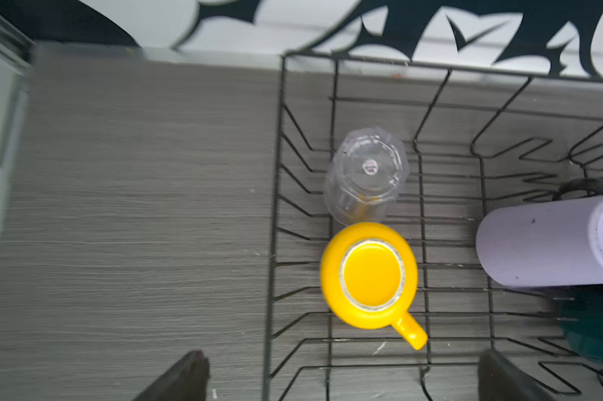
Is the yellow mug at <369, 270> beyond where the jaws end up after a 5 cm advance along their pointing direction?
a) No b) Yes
b)
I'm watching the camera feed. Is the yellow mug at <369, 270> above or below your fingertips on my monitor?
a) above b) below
a)
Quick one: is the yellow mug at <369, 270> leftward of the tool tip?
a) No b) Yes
a)
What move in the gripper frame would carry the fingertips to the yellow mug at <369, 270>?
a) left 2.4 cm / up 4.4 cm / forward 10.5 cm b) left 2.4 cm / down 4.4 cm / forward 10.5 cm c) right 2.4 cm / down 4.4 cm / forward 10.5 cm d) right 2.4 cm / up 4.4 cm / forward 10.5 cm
c)
